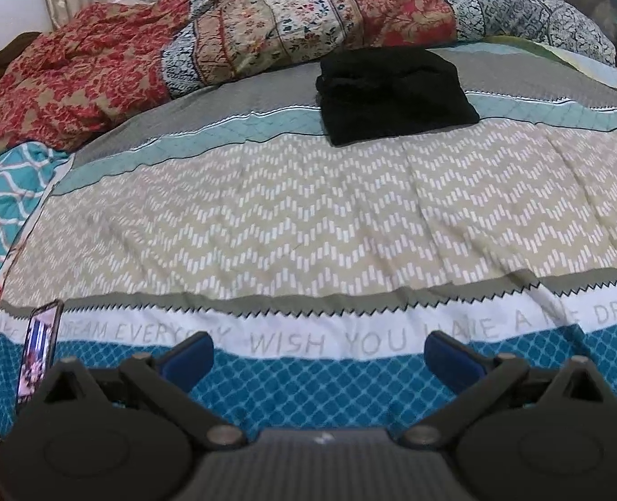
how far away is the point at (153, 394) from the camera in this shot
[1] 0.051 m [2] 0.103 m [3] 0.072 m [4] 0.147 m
[3]
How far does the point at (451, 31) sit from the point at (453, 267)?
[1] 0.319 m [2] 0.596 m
[2]
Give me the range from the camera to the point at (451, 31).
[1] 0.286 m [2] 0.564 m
[2]
